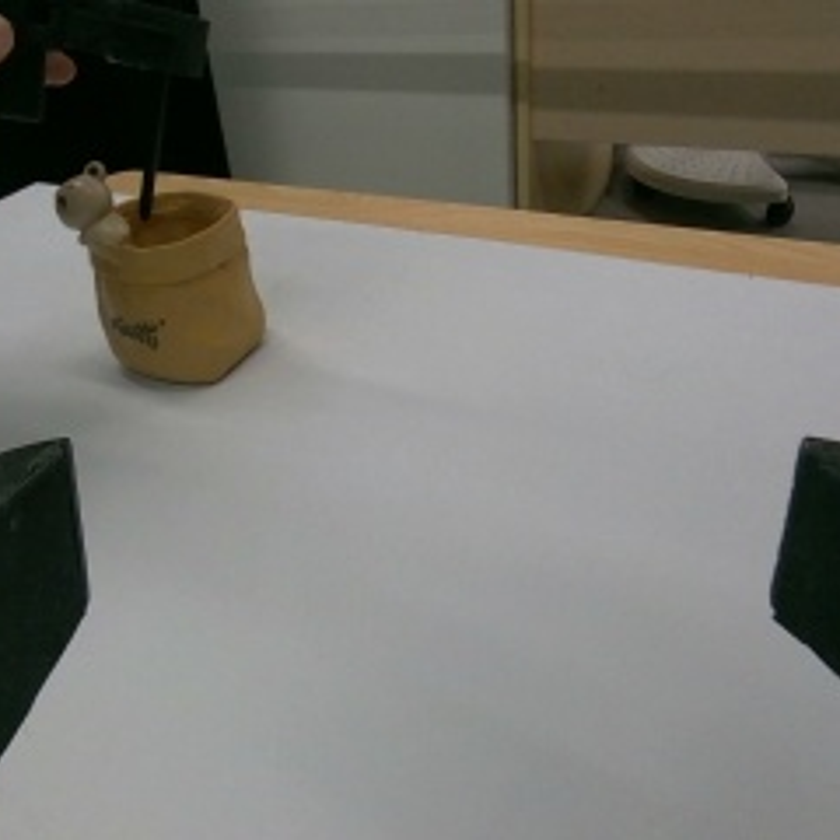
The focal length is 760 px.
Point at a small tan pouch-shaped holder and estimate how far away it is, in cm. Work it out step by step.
Location: (183, 316)
Opposite edges: (101, 308), (250, 271)
Size in the image = √((250 − 101)² + (308 − 271)²) = 154 px
Physical size ≈ 7.6 cm
Depth = focal length × physical size / size in the image = 760 × 7.6 / 154 = 37.5 cm
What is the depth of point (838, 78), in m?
1.197
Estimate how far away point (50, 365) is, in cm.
42.4
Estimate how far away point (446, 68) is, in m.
1.472
